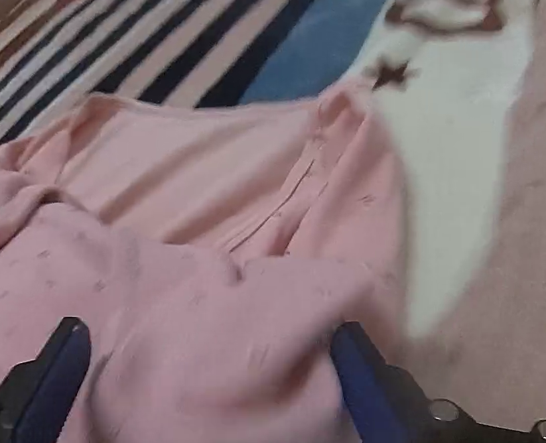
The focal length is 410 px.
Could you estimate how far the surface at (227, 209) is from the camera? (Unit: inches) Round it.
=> Roughly 8 in.
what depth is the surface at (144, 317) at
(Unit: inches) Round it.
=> I'd say 5 in.
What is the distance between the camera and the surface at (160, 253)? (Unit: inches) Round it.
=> Close to 6 in.
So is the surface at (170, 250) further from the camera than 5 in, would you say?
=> Yep.
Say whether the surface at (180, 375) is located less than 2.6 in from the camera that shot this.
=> Nope.
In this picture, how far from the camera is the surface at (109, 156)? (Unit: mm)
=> Roughly 256 mm.
